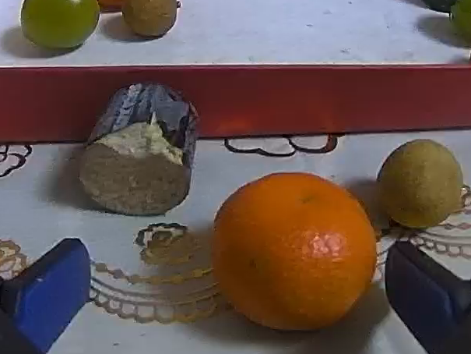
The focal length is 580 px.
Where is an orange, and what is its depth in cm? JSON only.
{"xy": [294, 249], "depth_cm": 13.5}
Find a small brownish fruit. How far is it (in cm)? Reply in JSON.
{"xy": [151, 3], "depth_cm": 26.2}
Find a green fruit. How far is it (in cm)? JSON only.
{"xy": [61, 10], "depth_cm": 24.5}
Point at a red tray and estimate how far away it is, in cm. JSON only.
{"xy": [303, 28], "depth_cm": 29.4}
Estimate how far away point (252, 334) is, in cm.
15.1
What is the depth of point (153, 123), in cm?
17.3
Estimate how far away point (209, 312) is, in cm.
15.6
